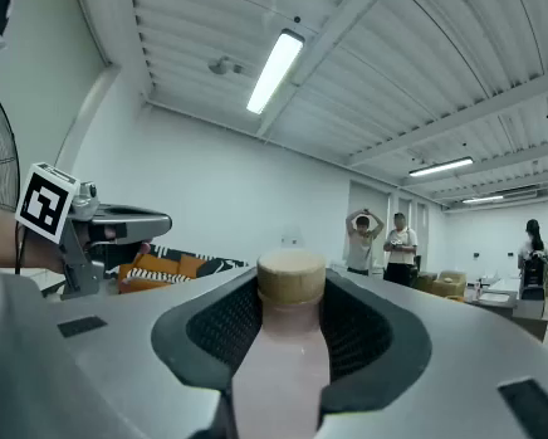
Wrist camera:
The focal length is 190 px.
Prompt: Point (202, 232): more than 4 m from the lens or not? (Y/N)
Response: N.

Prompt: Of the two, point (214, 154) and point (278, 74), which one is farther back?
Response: Point (214, 154).

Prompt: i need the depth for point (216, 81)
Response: Approx. 2.11 m.

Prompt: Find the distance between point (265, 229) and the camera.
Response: Approx. 3.32 m.

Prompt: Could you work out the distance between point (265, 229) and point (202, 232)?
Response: Approx. 1.03 m.

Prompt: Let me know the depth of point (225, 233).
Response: Approx. 3.11 m.

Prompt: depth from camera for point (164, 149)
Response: Approx. 2.79 m.

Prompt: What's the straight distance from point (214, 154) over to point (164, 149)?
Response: Approx. 0.84 m.

